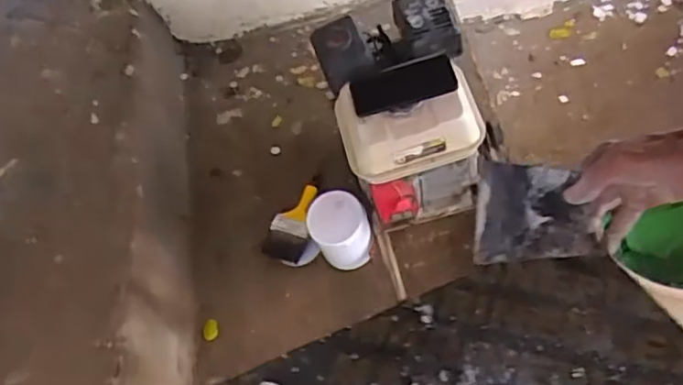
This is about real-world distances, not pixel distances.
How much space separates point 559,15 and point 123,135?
128.7cm

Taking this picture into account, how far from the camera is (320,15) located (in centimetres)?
178.0

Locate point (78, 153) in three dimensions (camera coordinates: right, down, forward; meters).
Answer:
(-0.564, -0.083, 1.340)

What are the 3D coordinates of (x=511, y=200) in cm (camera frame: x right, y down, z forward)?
(16.1, 0.7, 59.2)

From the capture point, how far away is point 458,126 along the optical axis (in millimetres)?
1031

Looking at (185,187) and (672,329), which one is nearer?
(672,329)

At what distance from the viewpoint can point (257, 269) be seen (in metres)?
1.37

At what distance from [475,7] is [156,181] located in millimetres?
1085

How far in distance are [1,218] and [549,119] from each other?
4.371 ft

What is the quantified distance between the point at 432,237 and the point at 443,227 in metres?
0.03

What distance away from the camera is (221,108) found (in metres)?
1.66

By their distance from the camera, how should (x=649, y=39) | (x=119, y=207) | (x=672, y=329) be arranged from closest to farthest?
1. (x=672, y=329)
2. (x=119, y=207)
3. (x=649, y=39)

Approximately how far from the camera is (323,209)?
48.91 inches

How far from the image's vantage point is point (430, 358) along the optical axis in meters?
0.54

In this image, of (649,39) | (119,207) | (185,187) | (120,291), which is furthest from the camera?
(649,39)

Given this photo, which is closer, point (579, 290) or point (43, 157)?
point (579, 290)

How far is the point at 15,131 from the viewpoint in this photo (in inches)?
54.66

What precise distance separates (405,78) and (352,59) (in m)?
0.11

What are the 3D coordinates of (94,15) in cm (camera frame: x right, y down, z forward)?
(-62.0, -44.5, 157.2)

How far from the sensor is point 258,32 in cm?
177.3

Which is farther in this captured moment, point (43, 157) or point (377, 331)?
point (43, 157)

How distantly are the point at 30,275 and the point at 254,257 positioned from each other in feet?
1.45

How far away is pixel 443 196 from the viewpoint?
1268mm
